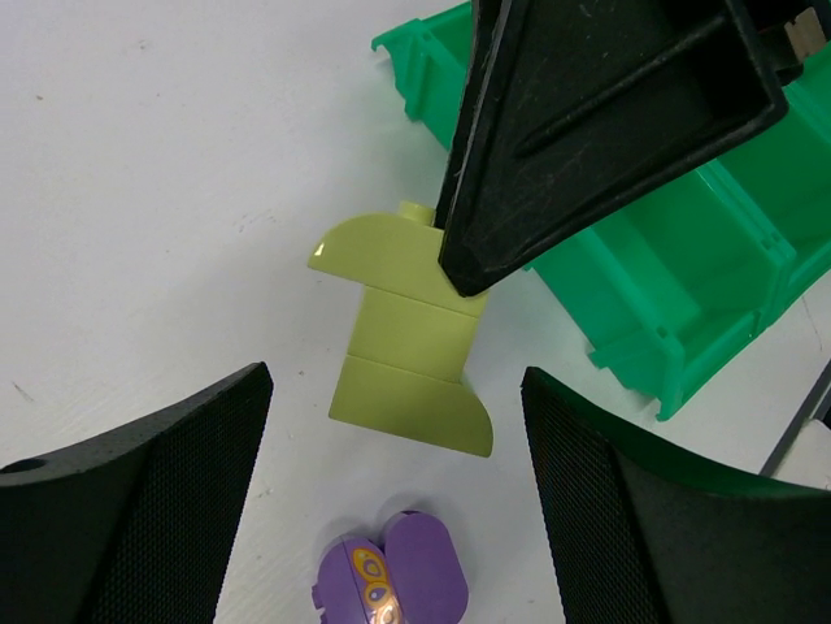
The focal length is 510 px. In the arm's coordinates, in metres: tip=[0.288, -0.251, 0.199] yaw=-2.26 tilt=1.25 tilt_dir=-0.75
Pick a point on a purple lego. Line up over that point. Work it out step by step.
Purple lego: pixel (413, 584)
Where the gripper would land: (393, 375)
Error right in the picture ≈ 0.035 m
Error up in the picture ≈ -0.076 m
Picture right, in the arm's axes = (cos(yaw), sin(yaw)) = (cos(-2.26), sin(-2.26)) = (-0.636, -0.772)
Picture up, in the arm's axes = (-sin(yaw), cos(yaw)) = (0.772, -0.636)
Move = error right × picture right + error up × picture up = 0.035 × (-0.636, -0.772) + (-0.076) × (0.772, -0.636) = (-0.081, 0.021) m
Goal = tip + move = (0.288, -0.251) + (-0.081, 0.021) = (0.207, -0.230) m
Distance to move = √((-0.081)² + 0.021²) = 0.084 m
Already lined up (within 0.02 m)? 0.084 ≥ 0.02, so no
